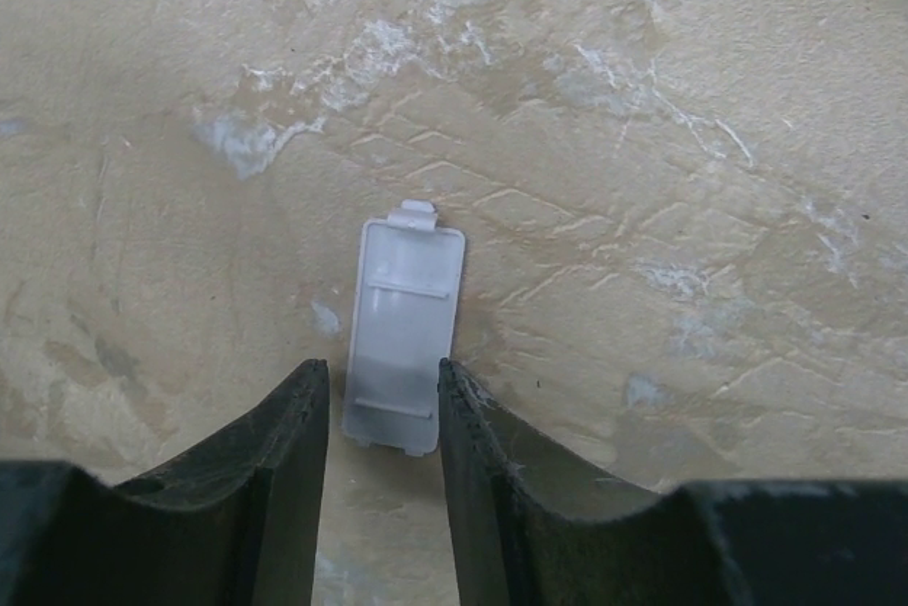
What's the forward offset of the small white cover at column 411, row 256 from the fingertips along the tool axis? Answer: About 0.020 meters
